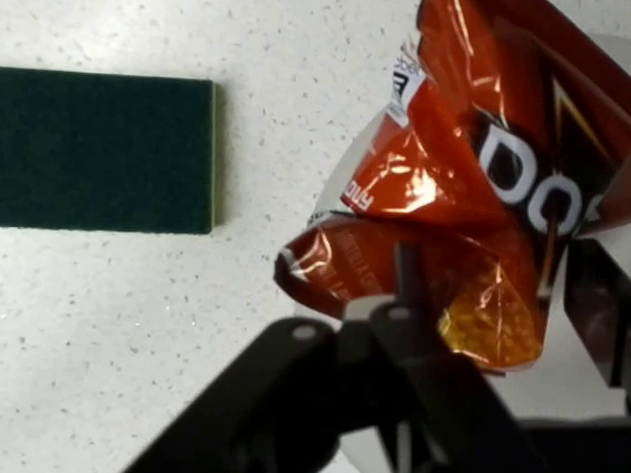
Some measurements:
what depth is the spot at <48, 95> at
Answer:
28.7 cm
What's the camera's distance to the packet at <442, 168>?
Answer:
15.5 cm
please estimate depth for the spot at <391, 321>
Answer:
12.4 cm
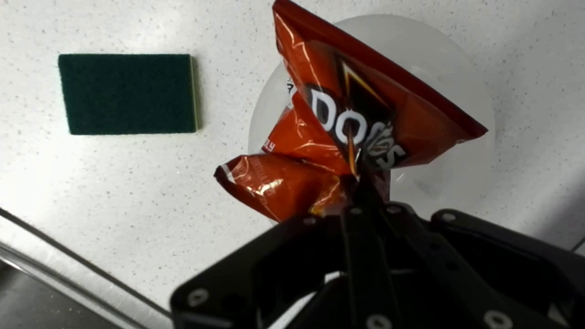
what depth is the spot at <116, 133> at
Answer:
30.3 cm
What's the camera's distance to the spot at <93, 123>?
Answer:
29.8 cm
please estimate depth for the spot at <231, 173>
Answer:
17.5 cm
